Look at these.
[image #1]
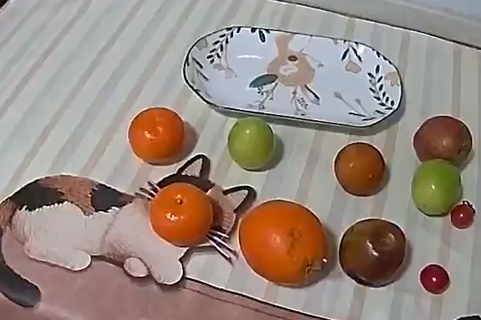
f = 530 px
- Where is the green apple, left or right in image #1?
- Right.
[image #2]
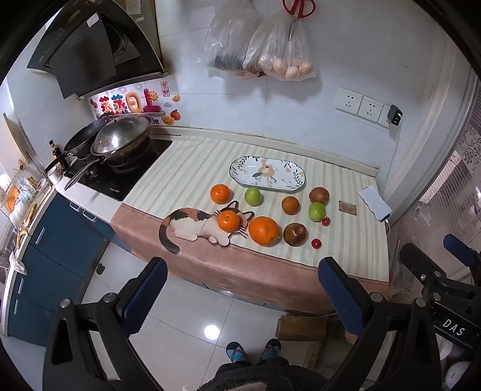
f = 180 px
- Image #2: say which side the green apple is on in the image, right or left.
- Right.
